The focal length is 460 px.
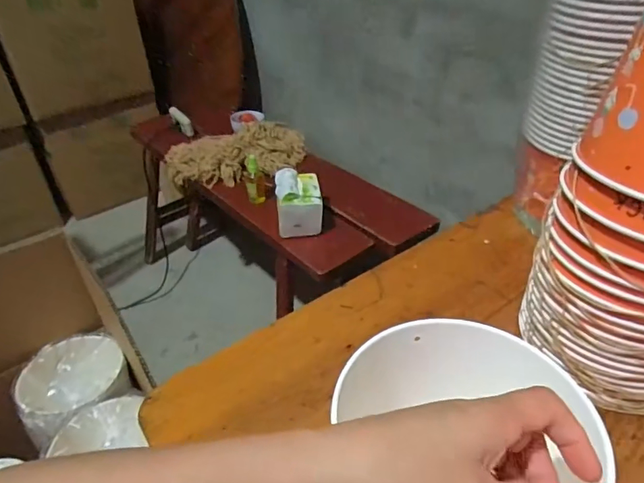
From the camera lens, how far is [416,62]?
3.769ft

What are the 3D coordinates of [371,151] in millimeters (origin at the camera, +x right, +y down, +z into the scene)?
(146, -264, 1347)

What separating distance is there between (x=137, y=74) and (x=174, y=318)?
1.095 m

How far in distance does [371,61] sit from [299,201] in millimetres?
549

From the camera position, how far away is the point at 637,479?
38.3 centimetres

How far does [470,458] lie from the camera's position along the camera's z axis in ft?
0.680

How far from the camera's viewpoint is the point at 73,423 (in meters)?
0.710

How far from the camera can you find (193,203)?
1719 millimetres

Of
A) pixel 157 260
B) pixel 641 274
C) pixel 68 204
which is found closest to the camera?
pixel 641 274

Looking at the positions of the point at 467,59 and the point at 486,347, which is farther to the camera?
the point at 467,59

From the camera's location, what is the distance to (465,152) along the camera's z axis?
1100 millimetres

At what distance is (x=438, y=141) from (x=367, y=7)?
1.336 feet

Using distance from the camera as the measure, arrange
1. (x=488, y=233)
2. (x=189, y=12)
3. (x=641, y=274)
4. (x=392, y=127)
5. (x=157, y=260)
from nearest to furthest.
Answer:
1. (x=641, y=274)
2. (x=488, y=233)
3. (x=392, y=127)
4. (x=189, y=12)
5. (x=157, y=260)

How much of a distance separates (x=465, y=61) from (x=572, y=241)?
753mm

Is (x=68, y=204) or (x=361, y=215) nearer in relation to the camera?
(x=361, y=215)

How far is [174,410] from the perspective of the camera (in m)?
0.440

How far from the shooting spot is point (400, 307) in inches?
22.12

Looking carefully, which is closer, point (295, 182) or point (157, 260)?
point (295, 182)

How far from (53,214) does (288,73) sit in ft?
3.519

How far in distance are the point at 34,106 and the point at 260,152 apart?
97.4 cm

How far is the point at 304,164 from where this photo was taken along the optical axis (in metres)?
1.261

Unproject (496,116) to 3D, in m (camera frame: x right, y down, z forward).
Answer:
(0.384, -0.274, 1.006)

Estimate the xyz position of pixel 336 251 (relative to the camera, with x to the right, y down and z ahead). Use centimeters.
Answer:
(3.0, 2.0, 96.9)
